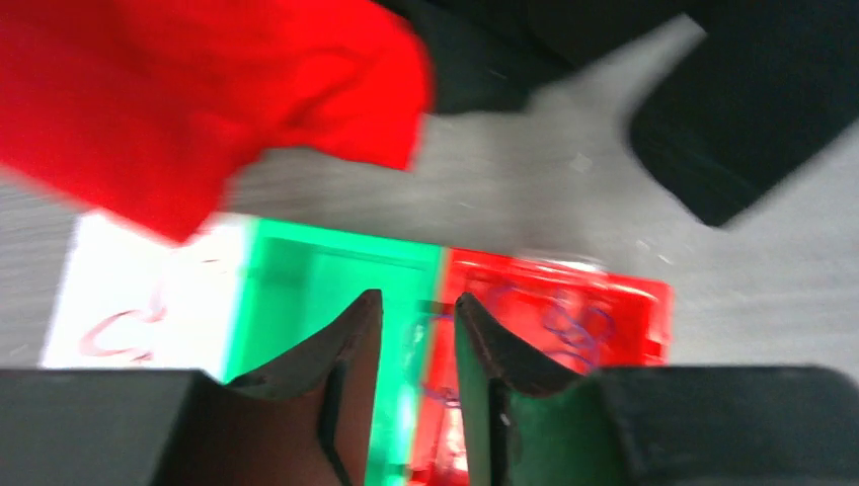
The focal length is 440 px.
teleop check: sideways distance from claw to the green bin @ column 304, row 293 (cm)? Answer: 8.6cm to the left
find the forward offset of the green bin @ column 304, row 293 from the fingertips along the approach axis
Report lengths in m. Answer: about 0.102m
